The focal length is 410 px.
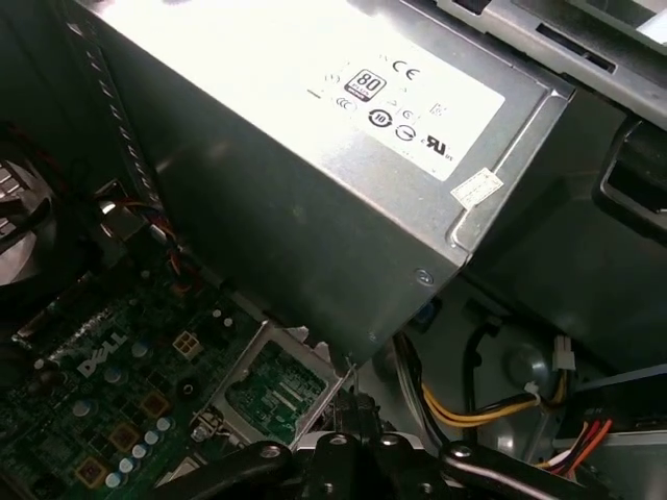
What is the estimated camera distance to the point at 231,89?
11.3 cm

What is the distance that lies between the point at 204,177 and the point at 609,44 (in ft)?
0.473

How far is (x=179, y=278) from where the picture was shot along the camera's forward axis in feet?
0.755

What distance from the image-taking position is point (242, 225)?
168 millimetres

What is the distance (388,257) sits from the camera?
115mm

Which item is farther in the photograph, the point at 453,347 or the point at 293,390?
the point at 453,347

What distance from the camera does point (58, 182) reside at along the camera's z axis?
13.8cm

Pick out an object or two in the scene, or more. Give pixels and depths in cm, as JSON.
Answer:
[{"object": "grey metal power supply box", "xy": [314, 155], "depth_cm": 10.7}]

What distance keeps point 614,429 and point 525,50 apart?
170 millimetres

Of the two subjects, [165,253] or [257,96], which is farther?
[165,253]

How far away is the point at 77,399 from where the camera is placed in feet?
0.654

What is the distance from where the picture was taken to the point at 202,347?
21.6 centimetres

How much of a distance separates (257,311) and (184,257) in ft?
0.185

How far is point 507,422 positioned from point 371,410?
0.453ft

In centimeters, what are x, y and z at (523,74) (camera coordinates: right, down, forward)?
(6.2, -5.9, 13.3)

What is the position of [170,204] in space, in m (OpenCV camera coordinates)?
(-0.083, -0.026, 0.209)

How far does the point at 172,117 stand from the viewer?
5.35 inches

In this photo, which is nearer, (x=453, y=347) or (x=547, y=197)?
(x=547, y=197)
